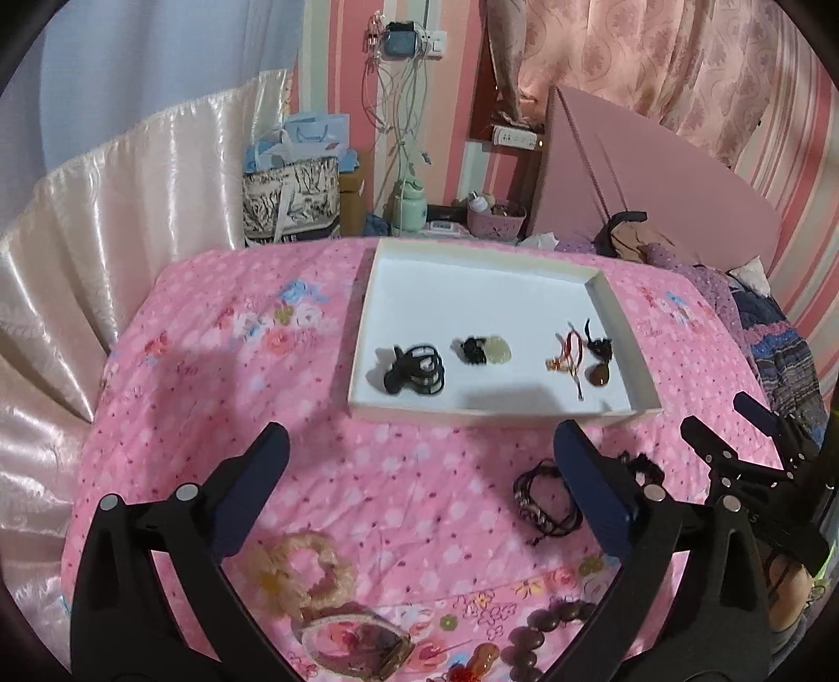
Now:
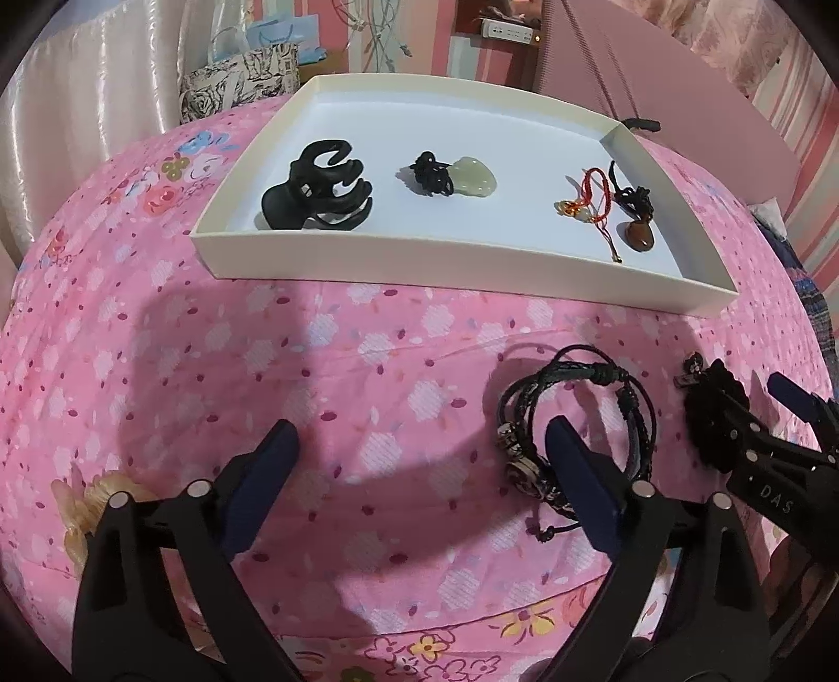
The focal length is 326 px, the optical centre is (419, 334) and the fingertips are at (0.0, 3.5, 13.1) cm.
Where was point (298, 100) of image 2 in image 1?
[373, 268]
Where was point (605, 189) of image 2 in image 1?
[580, 345]
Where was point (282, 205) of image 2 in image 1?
[393, 378]
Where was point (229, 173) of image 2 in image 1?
[357, 351]
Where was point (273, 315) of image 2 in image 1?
[394, 443]
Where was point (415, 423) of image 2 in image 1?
[472, 495]
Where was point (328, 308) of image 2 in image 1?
[424, 440]
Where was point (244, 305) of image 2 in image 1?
[374, 436]
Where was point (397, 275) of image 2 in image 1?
[460, 424]
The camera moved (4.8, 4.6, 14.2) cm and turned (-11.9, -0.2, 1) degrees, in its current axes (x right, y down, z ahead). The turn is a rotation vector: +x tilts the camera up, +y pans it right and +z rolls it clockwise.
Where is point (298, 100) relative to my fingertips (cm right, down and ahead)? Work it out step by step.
Match in image 1: (373, 268)
Lens distortion: too large to triangulate
Depth: about 20.6 cm
Right of the camera: about -10.1 cm
Down from the camera: about -19.5 cm
From the fingertips = (right, down, depth) - fingertips = (-10.1, -19.5, 20.6) - (0.0, 3.5, 13.1) = (-10.1, -23.0, 7.5) cm
Between the fingers? no
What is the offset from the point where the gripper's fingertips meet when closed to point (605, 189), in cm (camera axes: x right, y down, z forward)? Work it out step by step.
Match in image 1: (580, 345)
Lens distortion: too large to triangulate
Depth: about 19.1 cm
Right of the camera: about 13.6 cm
Down from the camera: about -10.6 cm
From the fingertips = (right, down, depth) - fingertips = (13.6, -10.6, 19.1) - (0.0, 3.5, 13.1) = (13.6, -14.1, 6.0) cm
Between the fingers? no
